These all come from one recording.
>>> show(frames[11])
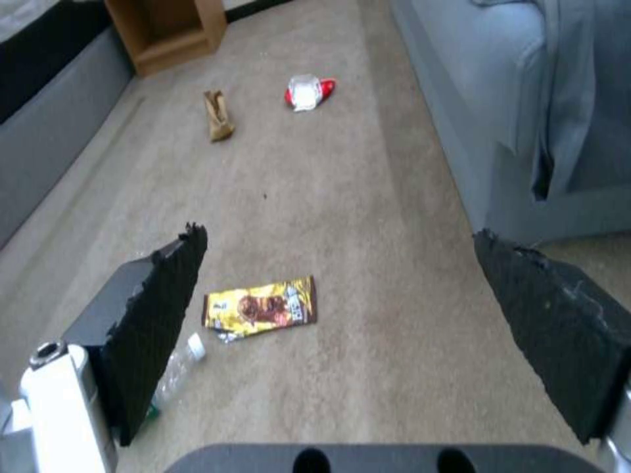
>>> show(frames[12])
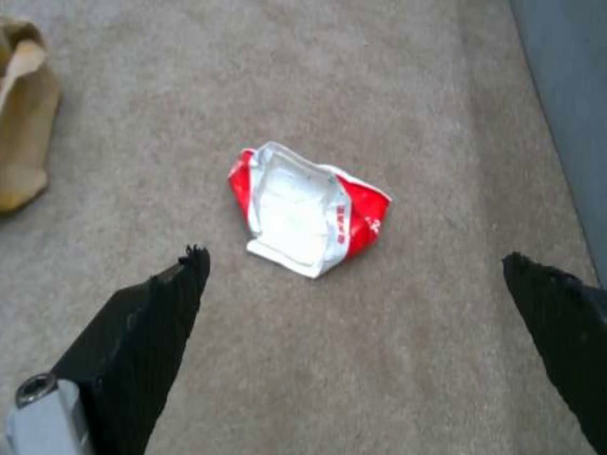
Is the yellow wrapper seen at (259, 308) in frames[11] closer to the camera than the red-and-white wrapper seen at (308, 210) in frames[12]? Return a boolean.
false
